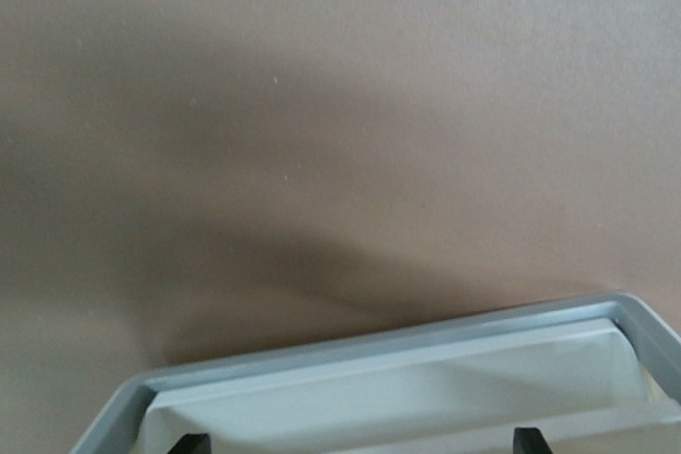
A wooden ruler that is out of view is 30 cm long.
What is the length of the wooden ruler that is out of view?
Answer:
30 cm
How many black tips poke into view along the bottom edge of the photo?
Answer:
Two
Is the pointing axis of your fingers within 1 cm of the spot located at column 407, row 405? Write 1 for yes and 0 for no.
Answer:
0
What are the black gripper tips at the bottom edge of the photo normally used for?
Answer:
They are used for grasping and holding objects.
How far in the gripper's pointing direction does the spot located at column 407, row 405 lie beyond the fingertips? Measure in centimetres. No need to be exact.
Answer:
The spot located at column 407, row 405: 10 cm.
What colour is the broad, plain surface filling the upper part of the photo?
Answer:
It is a brownish-grey colour.
